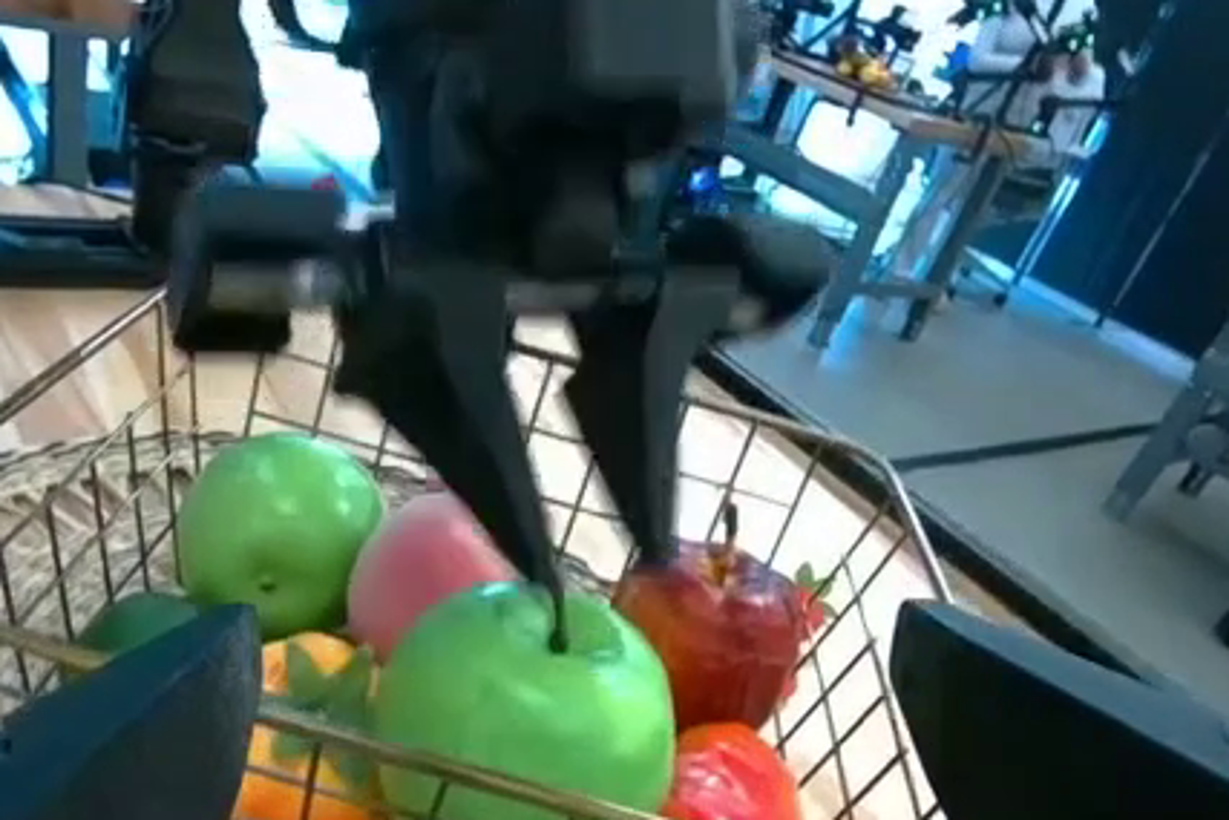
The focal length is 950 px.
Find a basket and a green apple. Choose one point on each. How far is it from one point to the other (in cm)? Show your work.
Basket: pixel (35, 556), depth ≈ 39.6 cm
Green apple: pixel (283, 502), depth ≈ 32.7 cm
Offset across the image ≈ 12.4 cm
Depth offset = 39.6 - 32.7 = 6.9 cm
Total distance = sqrt(offset across the image^2 + depth offset^2) = sqrt(12.4^2 + 6.9^2) = 14.2 cm
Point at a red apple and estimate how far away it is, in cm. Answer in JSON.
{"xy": [726, 617], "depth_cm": 33.4}
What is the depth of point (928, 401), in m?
3.187
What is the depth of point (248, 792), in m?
0.244
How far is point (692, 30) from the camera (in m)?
0.197
